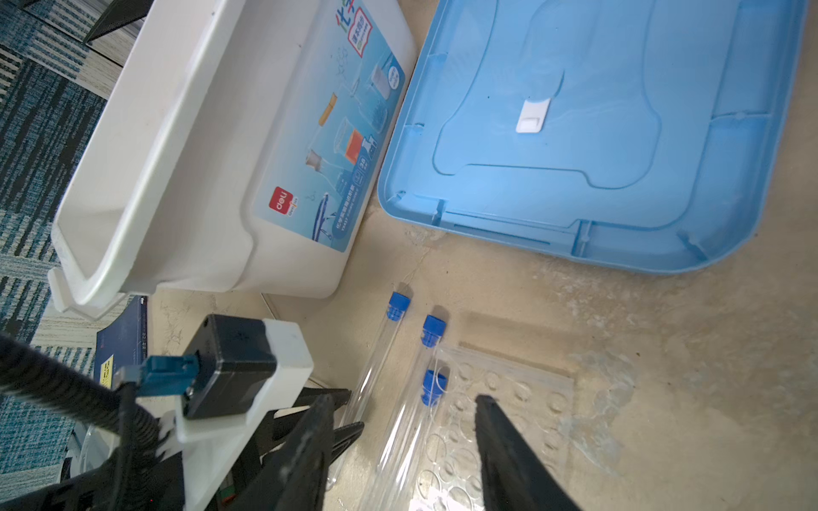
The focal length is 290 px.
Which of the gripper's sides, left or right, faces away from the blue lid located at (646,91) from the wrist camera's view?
left

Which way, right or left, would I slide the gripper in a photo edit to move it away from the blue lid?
left

